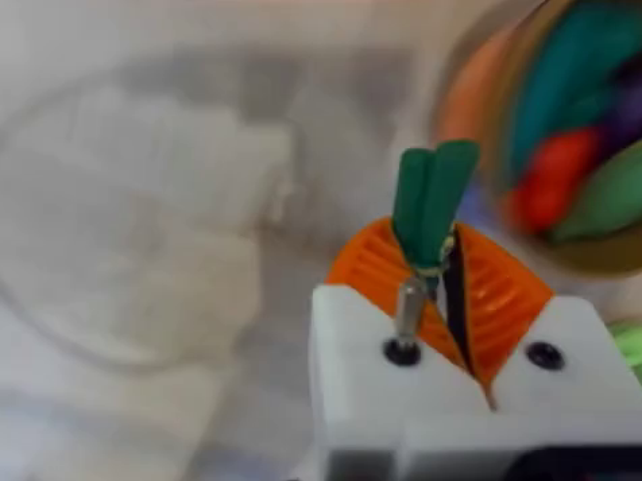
Judging by eye, pixel x=173, y=42 is 11 inches from the camera.
The distance from the camera to pixel x=623, y=105 comes out to 11 inches.
Pixel x=247, y=332 and pixel x=251, y=113 are 5 inches apart.
The camera is separated from pixel x=251, y=113 by 12 inches.
The distance between the lens and pixel x=247, y=332 is 13 inches.
Seen from the camera, pixel x=53, y=373 lies at a depth of 12 inches.
